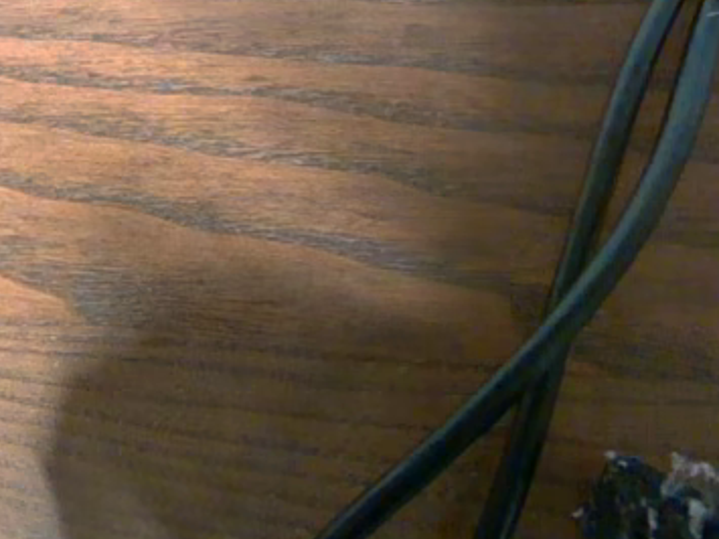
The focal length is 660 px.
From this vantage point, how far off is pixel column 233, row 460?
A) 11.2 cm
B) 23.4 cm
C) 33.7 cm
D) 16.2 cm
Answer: A
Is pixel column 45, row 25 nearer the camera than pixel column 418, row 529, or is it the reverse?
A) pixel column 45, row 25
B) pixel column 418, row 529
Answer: B
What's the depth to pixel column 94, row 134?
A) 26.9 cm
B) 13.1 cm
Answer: B
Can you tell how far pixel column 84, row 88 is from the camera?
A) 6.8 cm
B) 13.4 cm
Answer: B
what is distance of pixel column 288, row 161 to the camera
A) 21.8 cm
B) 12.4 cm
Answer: B
